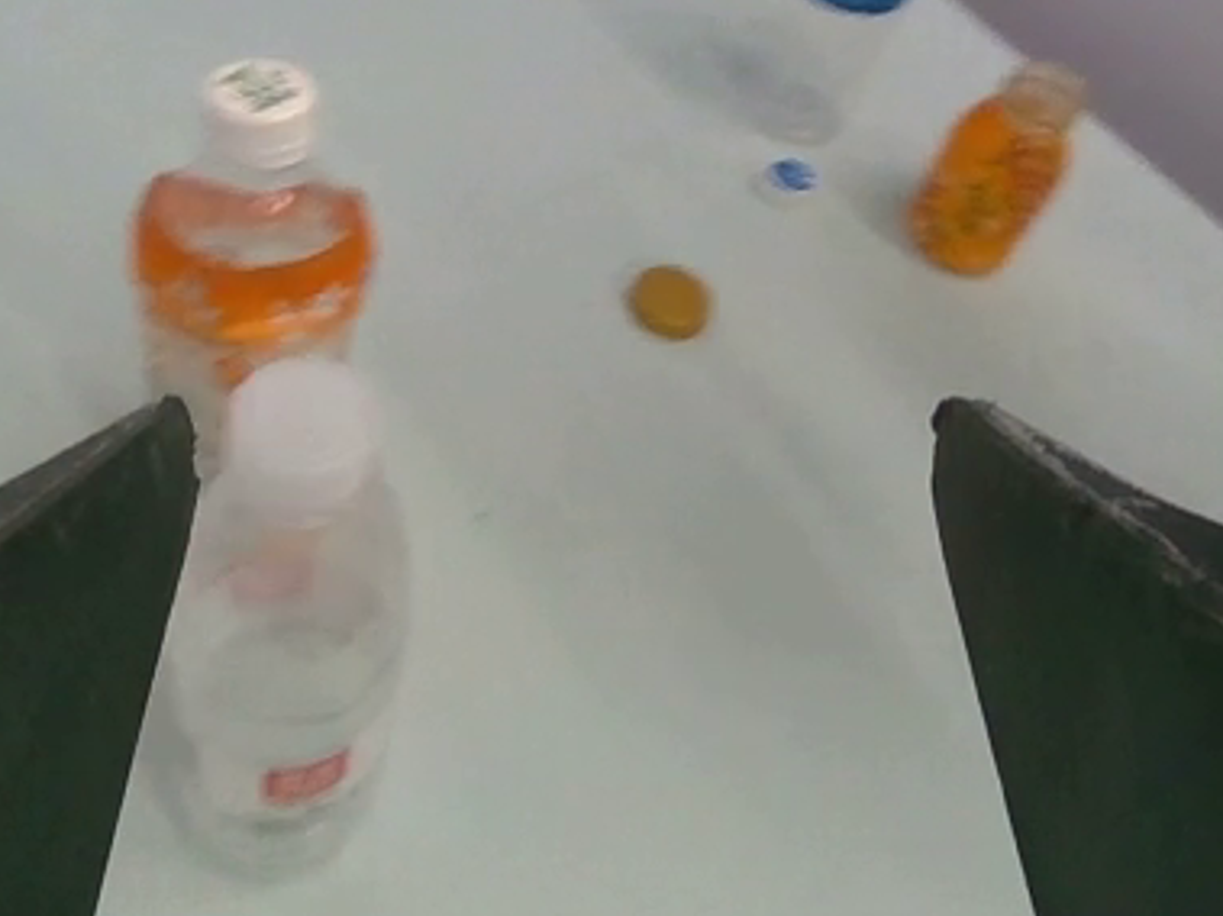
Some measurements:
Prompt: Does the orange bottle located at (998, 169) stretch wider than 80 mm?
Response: no

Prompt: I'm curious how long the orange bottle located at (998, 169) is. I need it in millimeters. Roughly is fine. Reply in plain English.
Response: I'd say 120 mm.

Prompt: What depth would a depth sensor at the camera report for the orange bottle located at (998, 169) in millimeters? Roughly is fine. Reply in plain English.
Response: Roughly 641 mm.

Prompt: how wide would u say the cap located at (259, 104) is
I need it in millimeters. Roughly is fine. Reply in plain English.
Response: Approximately 29 mm.

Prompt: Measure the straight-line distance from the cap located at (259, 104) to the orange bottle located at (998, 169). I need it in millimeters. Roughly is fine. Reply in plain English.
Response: Around 428 mm, point to point.

